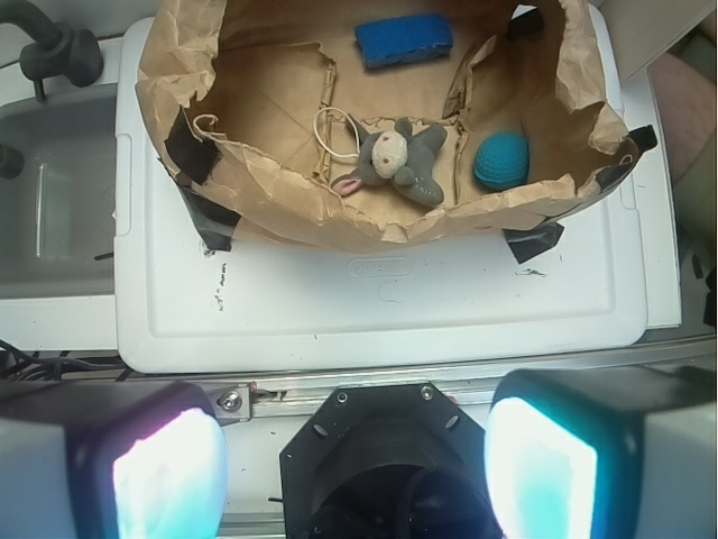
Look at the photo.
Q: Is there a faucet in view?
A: Yes, a dark faucet is at the upper left.
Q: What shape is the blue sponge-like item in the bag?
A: It is a rectangular block.
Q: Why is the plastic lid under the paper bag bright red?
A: The lid under the bag is actually white, not red.
Q: Estimate the camera's range to the paper bag @ (281, 203). (in cm)
A: 15.9 centimetres
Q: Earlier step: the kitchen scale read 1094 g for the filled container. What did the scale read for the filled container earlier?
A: 1094 g
Q: From where this photo was taken, how far away is the sink @ (55, 203)? (in cm)
A: 36.9 centimetres
